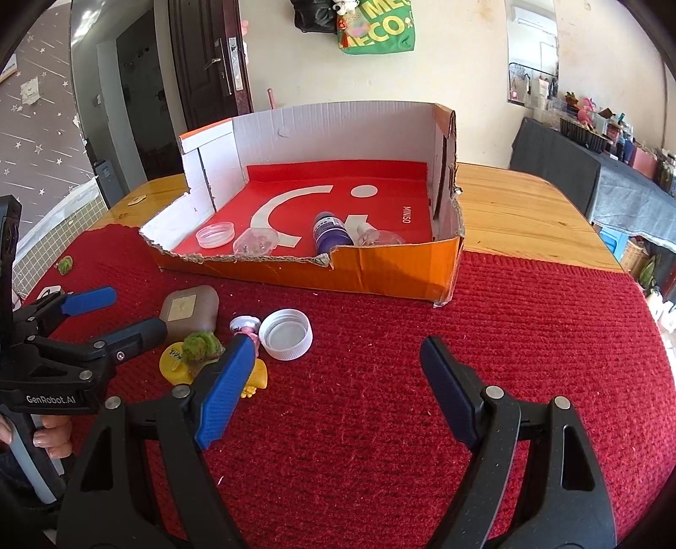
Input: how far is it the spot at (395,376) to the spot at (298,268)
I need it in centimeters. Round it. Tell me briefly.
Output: Best guess: 9 cm.
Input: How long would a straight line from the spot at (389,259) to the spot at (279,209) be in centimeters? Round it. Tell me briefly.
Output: I'd say 19 cm.
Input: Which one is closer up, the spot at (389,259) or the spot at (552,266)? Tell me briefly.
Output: Should be the spot at (389,259).
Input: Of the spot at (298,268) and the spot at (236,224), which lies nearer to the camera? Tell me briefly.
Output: Should be the spot at (298,268).
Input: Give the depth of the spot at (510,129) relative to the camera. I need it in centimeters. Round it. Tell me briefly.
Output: 97 cm, roughly.
